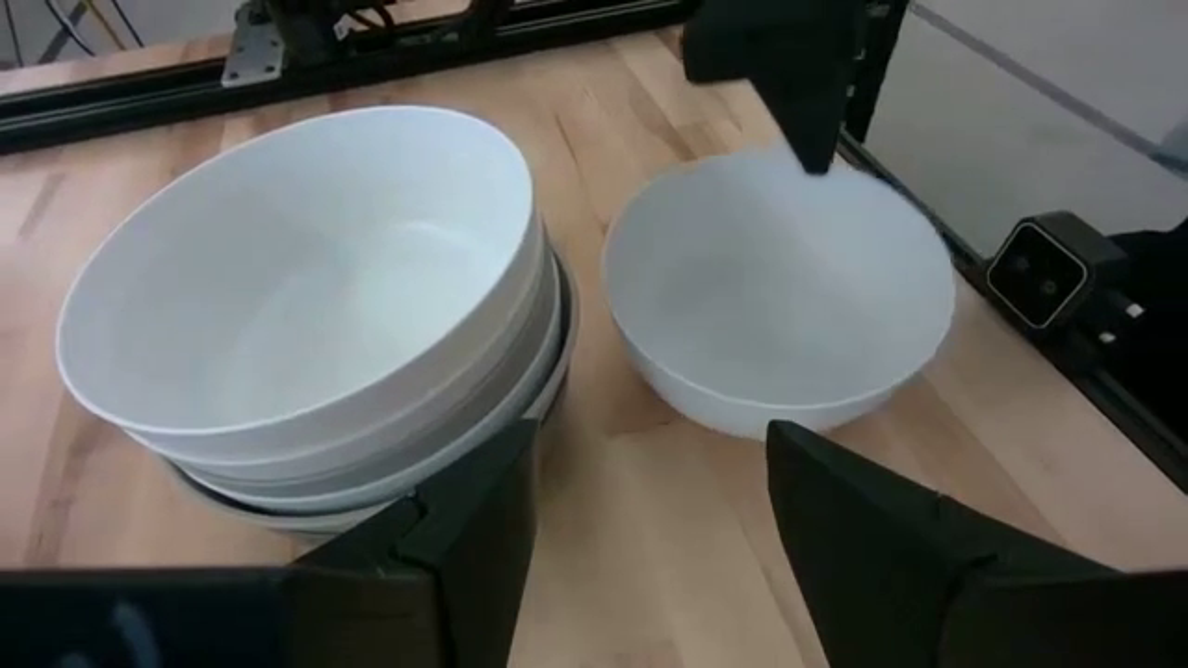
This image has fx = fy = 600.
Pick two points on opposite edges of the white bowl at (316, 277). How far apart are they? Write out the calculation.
Physical span ≈ 15.3 cm
Opposite edges: (70, 389), (529, 188)
Apparent span = √((529 - 70)² + (389 - 188)²) = 501 px
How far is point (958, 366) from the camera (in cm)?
32.7
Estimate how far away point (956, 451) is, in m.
0.294
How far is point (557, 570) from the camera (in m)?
0.262
